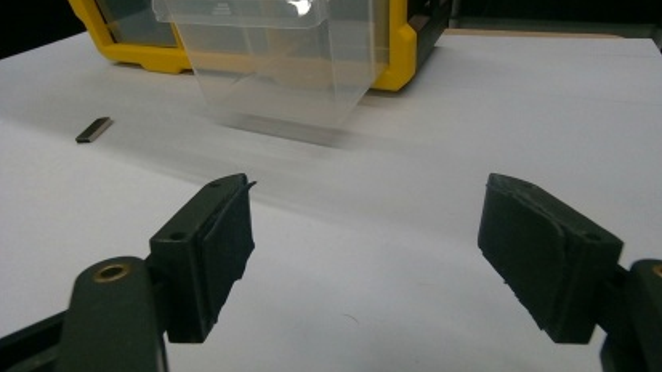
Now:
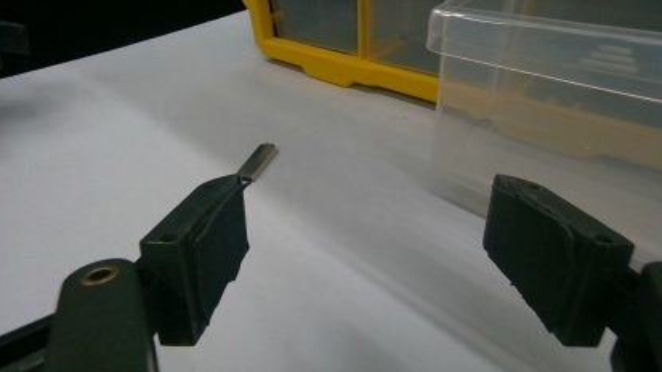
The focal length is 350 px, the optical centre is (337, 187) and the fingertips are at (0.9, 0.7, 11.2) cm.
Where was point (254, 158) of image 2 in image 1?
[91, 127]
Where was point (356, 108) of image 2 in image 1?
[183, 86]
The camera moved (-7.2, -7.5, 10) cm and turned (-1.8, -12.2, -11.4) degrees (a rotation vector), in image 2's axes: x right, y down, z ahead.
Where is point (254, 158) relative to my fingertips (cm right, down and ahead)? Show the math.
Match in image 1: (91, 127)
Lens distortion: small
Without the rotation = (91, 127) rotated by (1.8, 12.2, 11.4) degrees = (203, 87)
Shift in y = 87 - 158 = -71 px
Pixels from centre = 87 - 187 = -100 px
Depth = (focal length * move down - pixels from centre * move ahead) / shift = (350 * (-7.5) - (-100) * 10) / (-71) = (-2625 - (-1000)) / (-71) = -1625 / (-71) = 22.9 cm
Right of the camera = (x - centre x) * depth / focal length = (254 - 337) * 22.9 / 350 = -5.4 cm
Down from the camera = (y - centre y) * depth / focal length = (158 - 187) * 22.9 / 350 = -1.9 cm
Offset = (right, down, depth) - fingertips = (-5.4, -1.9, 22.9) - (0.9, 0.7, 11.2) = (-6.3, -2.6, 11.7) cm
Between the fingers? no
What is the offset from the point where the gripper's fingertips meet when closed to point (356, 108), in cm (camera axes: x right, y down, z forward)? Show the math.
Match in image 1: (183, 86)
Lens distortion: small
Without the rotation = (183, 86) rotated by (1.8, 12.2, 11.4) degrees = (286, 61)
Shift in x = 286 - 356 = -70 px
Pixels from centre = 286 - 337 = -51 px
Depth = (focal length * move right - pixels from centre * move ahead) / shift = (350 * (-7.2) - (-51) * 10) / (-70) = (-2520 - (-510)) / (-70) = -2010 / (-70) = 28.7 cm
Right of the camera = (x - centre x) * depth / focal length = (356 - 337) * 28.7 / 350 = 1.6 cm
Down from the camera = (y - centre y) * depth / focal length = (108 - 187) * 28.7 / 350 = -6.5 cm
Offset = (right, down, depth) - fingertips = (1.6, -6.5, 28.7) - (0.9, 0.7, 11.2) = (0.7, -7.2, 17.5) cm
Between the fingers? no
